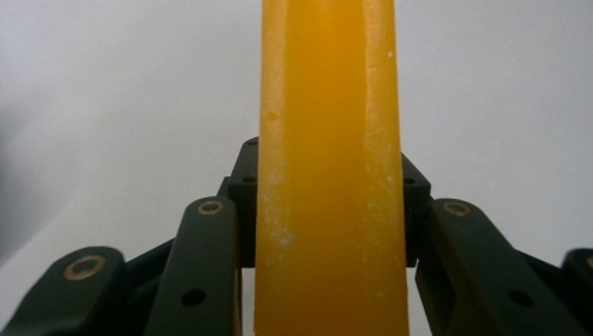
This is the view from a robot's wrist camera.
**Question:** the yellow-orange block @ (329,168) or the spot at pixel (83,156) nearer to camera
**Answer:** the yellow-orange block @ (329,168)

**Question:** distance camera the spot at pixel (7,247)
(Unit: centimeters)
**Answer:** 16 centimeters

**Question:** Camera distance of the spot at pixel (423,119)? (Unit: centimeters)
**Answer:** 19 centimeters

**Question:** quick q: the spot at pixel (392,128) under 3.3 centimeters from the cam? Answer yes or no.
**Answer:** no

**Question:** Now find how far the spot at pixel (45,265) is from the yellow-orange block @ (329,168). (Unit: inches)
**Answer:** 7 inches

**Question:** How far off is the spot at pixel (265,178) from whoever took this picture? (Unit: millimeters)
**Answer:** 75 millimeters

